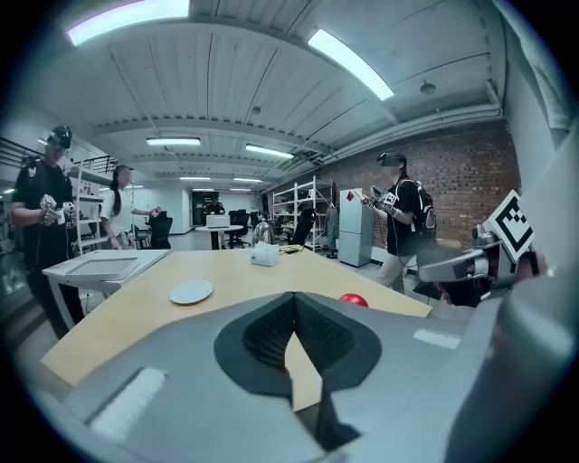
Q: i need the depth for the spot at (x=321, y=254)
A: 3.35 m
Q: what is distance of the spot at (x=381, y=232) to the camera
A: 2.52 m
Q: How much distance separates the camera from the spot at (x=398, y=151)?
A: 2.02 m
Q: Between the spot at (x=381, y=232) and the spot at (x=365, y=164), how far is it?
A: 1.57 m
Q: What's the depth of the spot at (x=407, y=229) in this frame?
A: 0.85 m
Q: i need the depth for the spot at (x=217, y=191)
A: 4.88 m
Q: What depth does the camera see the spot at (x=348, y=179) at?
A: 3.16 m
